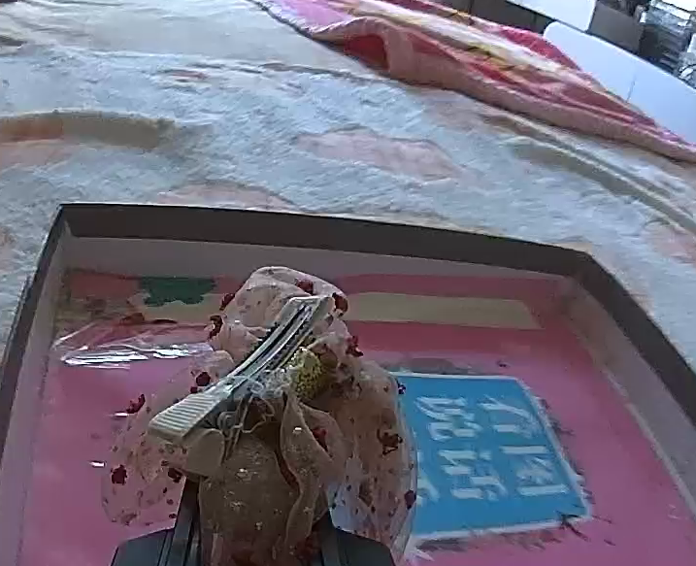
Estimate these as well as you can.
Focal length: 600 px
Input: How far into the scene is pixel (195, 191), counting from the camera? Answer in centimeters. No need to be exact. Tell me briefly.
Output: From the viewpoint of this photo, pixel (195, 191) is 37 centimetres away.
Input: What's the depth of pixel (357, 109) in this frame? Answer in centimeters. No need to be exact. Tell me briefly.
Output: Measured from the camera, pixel (357, 109) is 58 centimetres away.
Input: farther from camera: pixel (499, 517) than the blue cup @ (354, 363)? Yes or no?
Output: I'd need a view that shows the blue cup, and this one doesn't.
